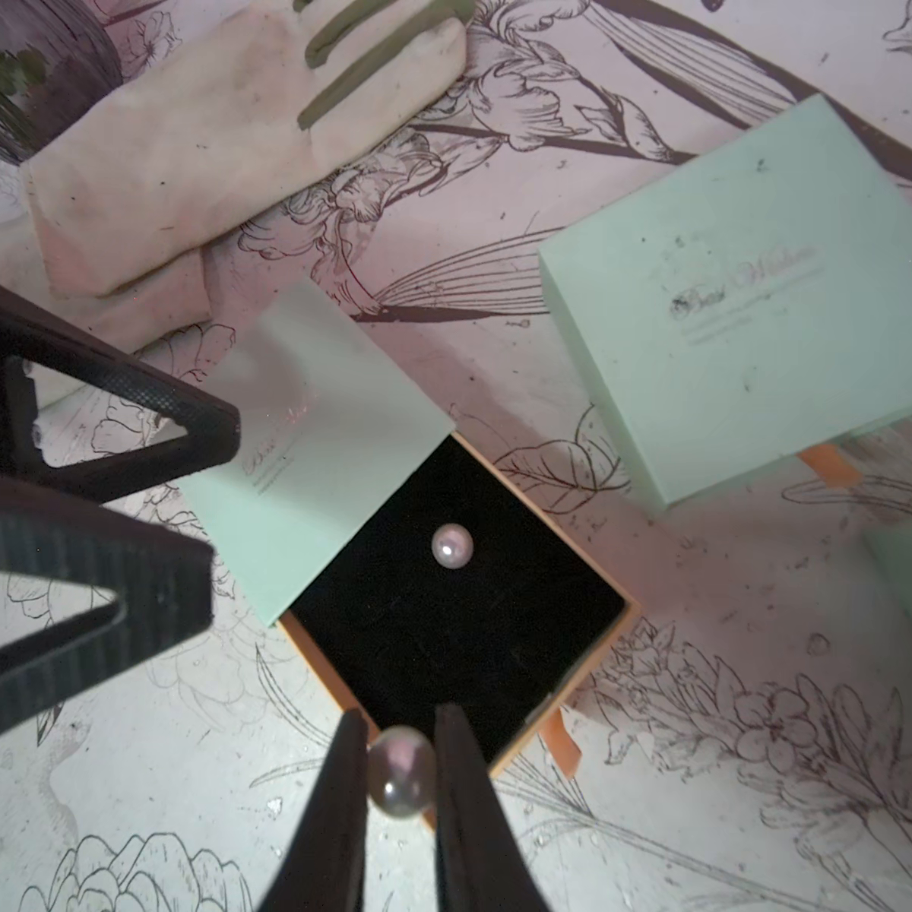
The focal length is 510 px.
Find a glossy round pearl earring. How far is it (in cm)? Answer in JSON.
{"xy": [400, 755], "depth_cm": 9.3}
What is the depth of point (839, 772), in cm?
14.7
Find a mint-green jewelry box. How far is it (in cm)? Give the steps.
Position in the image: (770, 311)
Opposite edges: (693, 161), (841, 439)
Apparent span = √((841 − 693)² + (439 − 161)²) = 315 px
Physical span ≈ 9.1 cm
Depth = focal length × physical span ÷ apparent span = 510 × 9.1 ÷ 315 = 14.7 cm
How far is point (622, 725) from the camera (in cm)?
16.6
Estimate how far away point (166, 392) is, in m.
0.146
